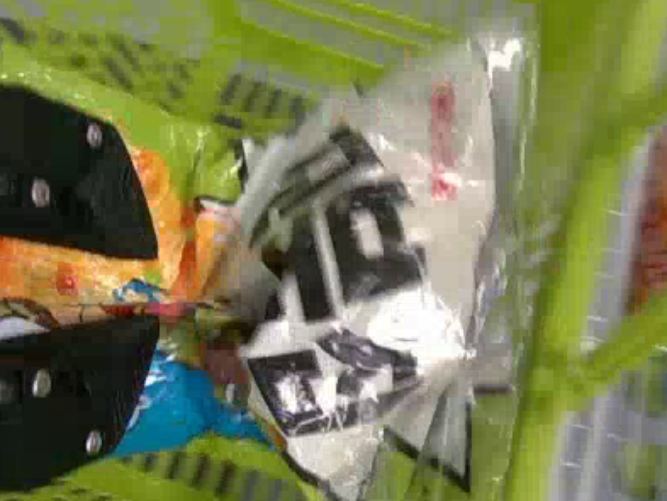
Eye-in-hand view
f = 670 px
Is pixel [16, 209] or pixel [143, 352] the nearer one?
Pixel [16, 209]
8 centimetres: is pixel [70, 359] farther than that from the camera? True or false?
True
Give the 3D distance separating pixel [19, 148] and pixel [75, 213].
About 2.1 centimetres
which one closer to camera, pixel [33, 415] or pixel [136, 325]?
Pixel [33, 415]
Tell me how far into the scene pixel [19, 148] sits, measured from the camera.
About 12.8 centimetres
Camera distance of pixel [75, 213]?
About 14.5 centimetres
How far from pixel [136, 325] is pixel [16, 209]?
About 4.5 centimetres
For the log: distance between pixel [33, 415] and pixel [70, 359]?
About 1.4 centimetres
